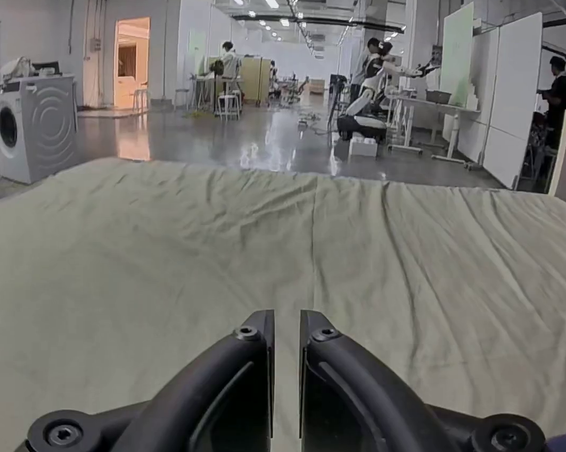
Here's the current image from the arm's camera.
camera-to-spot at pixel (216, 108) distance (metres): 5.83
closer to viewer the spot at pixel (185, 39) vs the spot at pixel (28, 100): spot at pixel (28, 100)
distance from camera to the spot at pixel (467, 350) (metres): 0.36
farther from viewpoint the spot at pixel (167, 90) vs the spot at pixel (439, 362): spot at pixel (167, 90)
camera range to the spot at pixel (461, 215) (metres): 0.78
